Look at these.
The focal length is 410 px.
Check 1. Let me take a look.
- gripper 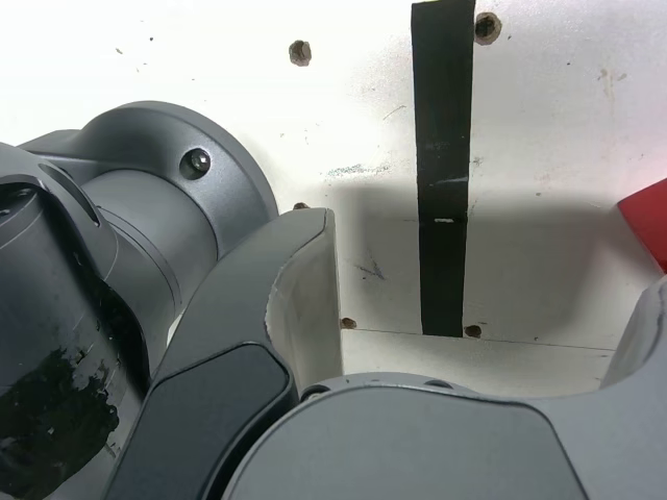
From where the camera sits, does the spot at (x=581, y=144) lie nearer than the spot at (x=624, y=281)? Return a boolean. True
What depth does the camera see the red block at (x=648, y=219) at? Around 14.1 cm.
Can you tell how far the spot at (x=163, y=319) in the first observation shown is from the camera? Around 14.7 cm.
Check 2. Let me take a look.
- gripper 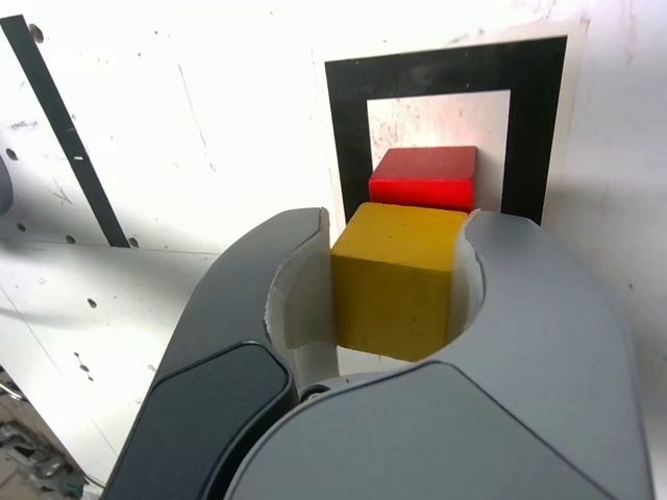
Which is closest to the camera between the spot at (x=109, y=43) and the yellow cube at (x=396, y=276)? The yellow cube at (x=396, y=276).
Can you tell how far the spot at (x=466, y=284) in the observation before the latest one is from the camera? Around 18.9 cm.
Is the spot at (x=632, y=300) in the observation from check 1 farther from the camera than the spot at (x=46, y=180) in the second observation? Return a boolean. False
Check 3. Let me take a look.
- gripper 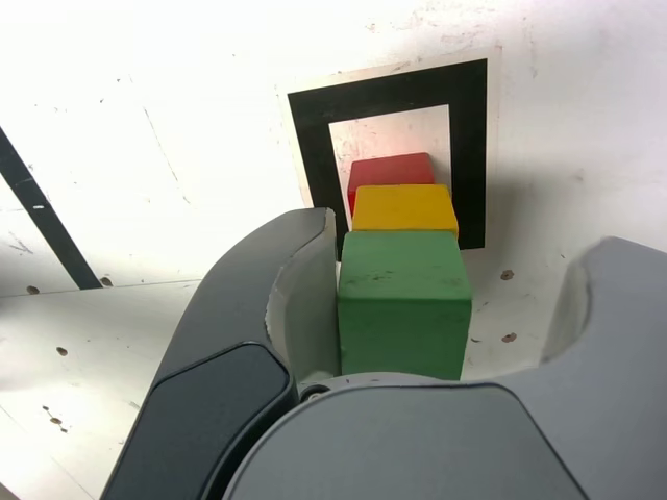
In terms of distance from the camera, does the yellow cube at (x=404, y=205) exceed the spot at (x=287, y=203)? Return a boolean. False
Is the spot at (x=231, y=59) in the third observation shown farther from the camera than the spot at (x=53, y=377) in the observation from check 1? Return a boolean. True
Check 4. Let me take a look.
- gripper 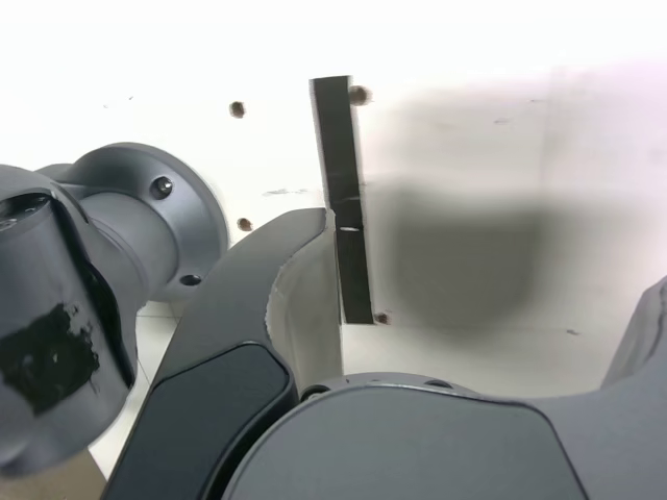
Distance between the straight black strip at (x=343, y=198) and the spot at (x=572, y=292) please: Around 13.9 cm.
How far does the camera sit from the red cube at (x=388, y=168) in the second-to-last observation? Around 20.9 cm.
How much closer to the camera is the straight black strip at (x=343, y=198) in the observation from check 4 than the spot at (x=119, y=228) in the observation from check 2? 6.5 cm.
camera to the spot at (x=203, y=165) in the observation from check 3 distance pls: Around 23.4 cm.
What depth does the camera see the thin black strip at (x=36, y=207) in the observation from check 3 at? Around 26.3 cm.
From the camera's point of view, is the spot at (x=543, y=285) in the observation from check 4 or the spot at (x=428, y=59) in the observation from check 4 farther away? The spot at (x=543, y=285) in the observation from check 4.
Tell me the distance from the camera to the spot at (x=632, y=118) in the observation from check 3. Around 19.8 cm.
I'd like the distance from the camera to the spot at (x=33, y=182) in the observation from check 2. Around 29.3 cm.
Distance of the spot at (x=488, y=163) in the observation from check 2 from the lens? Around 18.6 cm.
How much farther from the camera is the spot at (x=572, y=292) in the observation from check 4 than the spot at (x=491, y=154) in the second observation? 4.3 cm.
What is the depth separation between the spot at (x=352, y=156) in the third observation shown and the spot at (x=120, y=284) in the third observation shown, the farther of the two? Around 7.1 cm.
